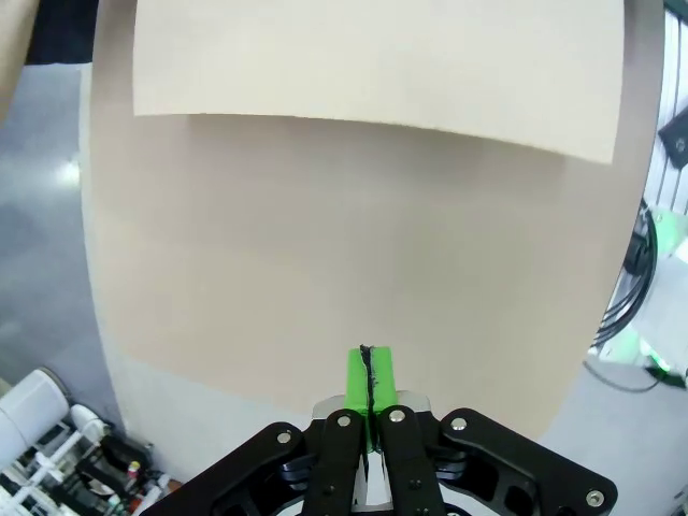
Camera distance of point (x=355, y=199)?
~34.7 cm
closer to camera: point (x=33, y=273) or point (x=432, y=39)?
point (x=432, y=39)
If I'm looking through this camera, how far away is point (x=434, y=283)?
~36.0 cm
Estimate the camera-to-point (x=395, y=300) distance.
~37.5 cm
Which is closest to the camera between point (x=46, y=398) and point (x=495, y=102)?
point (x=495, y=102)
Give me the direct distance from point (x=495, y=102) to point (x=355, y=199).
~17.1 cm
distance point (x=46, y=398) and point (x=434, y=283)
~272.4 cm
